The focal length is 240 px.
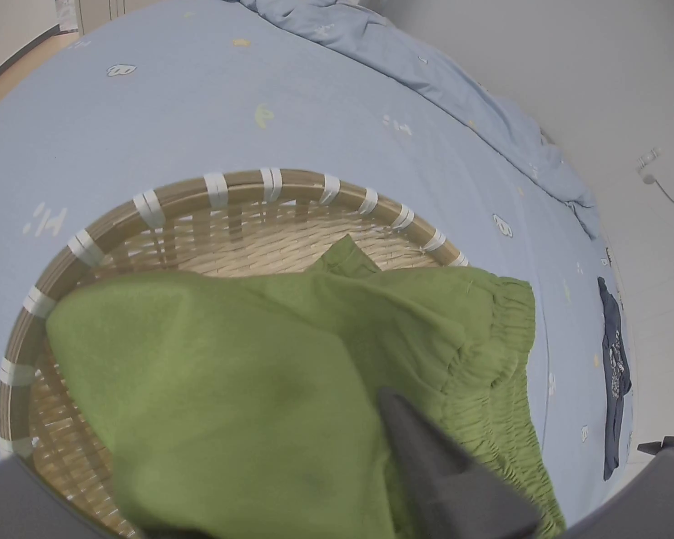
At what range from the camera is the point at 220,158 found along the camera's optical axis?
190 mm

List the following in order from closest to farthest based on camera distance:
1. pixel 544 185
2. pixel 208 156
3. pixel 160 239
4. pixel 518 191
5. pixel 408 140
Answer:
pixel 160 239 → pixel 208 156 → pixel 408 140 → pixel 518 191 → pixel 544 185

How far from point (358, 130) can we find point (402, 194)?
0.106 metres

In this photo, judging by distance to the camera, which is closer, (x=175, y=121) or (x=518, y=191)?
(x=175, y=121)

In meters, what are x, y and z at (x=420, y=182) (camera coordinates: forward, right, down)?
(0.278, 0.105, -0.111)

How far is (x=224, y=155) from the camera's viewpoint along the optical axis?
193 millimetres

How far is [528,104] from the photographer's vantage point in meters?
1.026

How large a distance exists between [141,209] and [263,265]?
0.080 meters

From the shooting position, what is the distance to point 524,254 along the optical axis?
329mm

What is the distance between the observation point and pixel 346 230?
158mm

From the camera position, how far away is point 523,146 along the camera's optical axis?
0.483m

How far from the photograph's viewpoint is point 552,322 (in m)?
0.300

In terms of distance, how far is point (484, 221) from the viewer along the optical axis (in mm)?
306

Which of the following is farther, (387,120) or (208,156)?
(387,120)

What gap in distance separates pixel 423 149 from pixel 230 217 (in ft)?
1.008

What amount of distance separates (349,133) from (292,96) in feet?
0.303

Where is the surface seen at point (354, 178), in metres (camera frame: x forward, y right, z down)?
(0.237, 0.019, -0.095)

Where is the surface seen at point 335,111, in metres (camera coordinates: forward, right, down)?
(0.275, -0.002, -0.209)

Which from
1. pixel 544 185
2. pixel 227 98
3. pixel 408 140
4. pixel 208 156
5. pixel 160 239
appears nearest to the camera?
pixel 160 239

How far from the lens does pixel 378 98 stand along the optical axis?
33.3cm

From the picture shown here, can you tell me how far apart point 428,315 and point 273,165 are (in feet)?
0.625

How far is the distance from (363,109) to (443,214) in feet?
0.632

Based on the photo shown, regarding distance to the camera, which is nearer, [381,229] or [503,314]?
[503,314]
